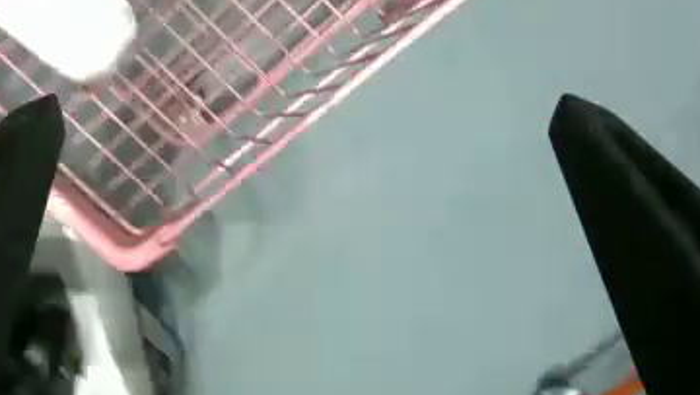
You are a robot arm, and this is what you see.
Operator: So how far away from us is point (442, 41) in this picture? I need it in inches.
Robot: Somewhere near 42 in.
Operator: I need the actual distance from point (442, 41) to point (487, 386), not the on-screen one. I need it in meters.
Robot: About 0.64 m apart.
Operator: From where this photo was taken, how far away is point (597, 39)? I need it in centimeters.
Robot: About 115 cm from the camera.
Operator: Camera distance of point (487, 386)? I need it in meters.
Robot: That's 1.27 m.
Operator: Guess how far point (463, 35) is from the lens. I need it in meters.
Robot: It's about 1.09 m away.
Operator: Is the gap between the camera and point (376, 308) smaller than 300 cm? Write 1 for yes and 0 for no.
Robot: 1
